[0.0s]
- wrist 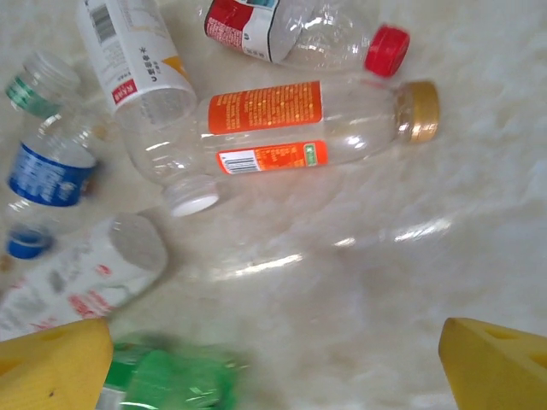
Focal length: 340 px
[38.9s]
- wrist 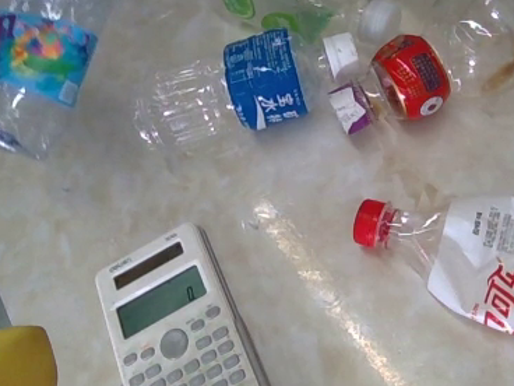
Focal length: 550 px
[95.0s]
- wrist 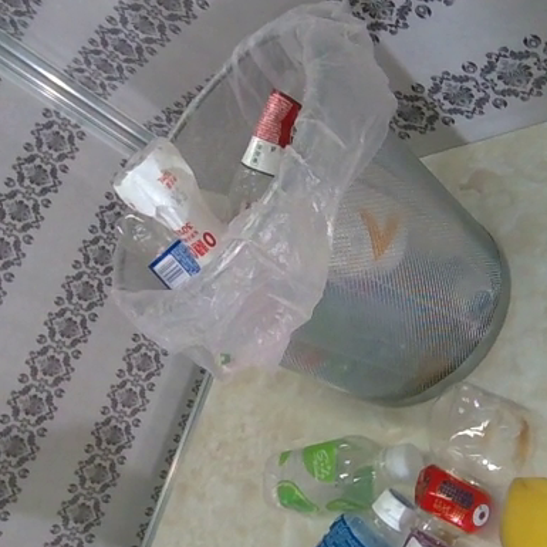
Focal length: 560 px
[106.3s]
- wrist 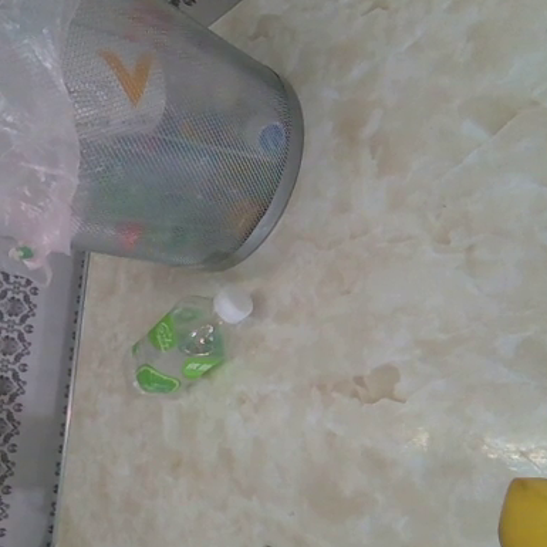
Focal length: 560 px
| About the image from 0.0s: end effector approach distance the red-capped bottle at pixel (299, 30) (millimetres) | 208 |
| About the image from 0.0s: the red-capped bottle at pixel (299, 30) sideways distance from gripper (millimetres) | right: 19 |
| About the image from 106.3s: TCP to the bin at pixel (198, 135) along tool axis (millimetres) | 376 |
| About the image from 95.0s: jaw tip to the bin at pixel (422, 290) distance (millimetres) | 383 |
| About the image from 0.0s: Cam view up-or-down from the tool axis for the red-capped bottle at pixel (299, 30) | up |
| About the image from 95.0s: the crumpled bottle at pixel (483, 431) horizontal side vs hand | right |
